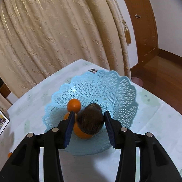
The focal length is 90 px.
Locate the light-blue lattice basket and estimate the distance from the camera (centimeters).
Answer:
(112, 89), 22.1 centimeters

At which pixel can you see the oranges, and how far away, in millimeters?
(74, 105), 209 millimeters

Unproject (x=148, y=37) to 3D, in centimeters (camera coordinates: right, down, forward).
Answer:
(108.6, -99.9, 115.3)

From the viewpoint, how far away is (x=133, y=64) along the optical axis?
4.116 ft

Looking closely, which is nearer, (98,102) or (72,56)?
(98,102)

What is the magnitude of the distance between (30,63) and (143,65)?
1.763 metres

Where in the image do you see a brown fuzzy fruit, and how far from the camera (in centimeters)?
(91, 123), 10.2 centimeters

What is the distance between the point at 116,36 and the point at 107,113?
2.750ft

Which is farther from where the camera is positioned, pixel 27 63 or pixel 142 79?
pixel 142 79

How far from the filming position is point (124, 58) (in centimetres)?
86.2

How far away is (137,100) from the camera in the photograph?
193 millimetres

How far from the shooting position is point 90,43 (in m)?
0.698

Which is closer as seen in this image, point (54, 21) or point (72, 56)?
point (54, 21)

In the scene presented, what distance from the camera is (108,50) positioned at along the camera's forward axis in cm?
78.4

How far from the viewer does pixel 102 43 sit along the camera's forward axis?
0.745m

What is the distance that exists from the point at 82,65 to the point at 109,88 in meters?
0.264

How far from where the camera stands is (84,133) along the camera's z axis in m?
0.151

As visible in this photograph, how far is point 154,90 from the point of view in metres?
1.012

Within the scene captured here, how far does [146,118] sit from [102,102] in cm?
12.0

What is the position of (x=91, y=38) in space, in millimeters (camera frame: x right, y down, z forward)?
(7, -464, 675)
